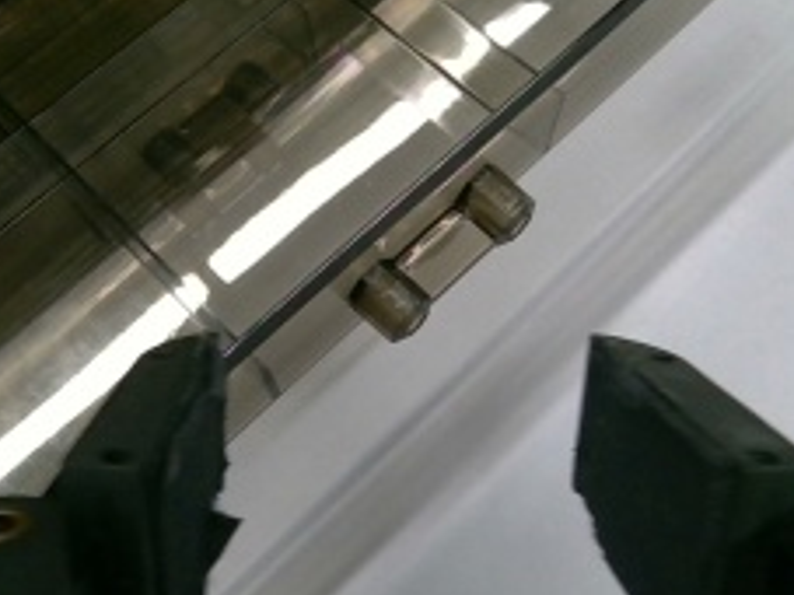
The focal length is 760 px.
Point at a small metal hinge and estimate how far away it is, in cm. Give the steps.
Location: (445, 250)
Endpoints: (369, 320), (515, 184)
Apparent span = √((515 − 369)² + (320 − 184)²) = 200 px
Real span ≈ 3.4 cm
Depth = focal length × real span / apparent span = 760 × 3.4 / 200 = 12.9 cm
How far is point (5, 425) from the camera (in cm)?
17.9
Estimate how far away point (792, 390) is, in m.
0.165
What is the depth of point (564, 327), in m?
0.174
